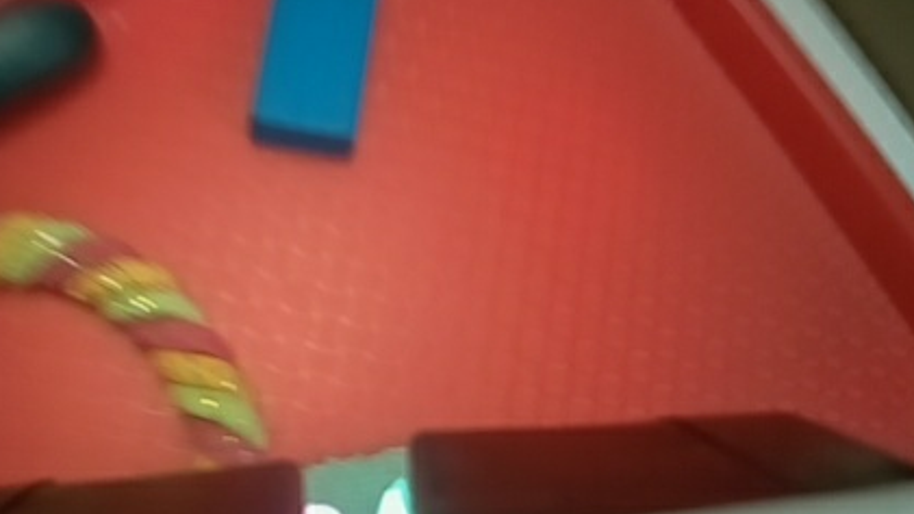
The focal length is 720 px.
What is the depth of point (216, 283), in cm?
20.2
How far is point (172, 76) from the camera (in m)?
0.213
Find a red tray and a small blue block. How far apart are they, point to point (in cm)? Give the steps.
Red tray: at (611, 209), depth: about 22.3 cm
Small blue block: at (307, 109), depth: about 20.6 cm
Offset in the image plane: about 9.7 cm
Depth offset = 22.3 - 20.6 = 1.7 cm
Total distance = sqrt(offset in the image plane^2 + depth offset^2) = sqrt(9.7^2 + 1.7^2) = 9.8 cm
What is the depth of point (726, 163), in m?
0.232
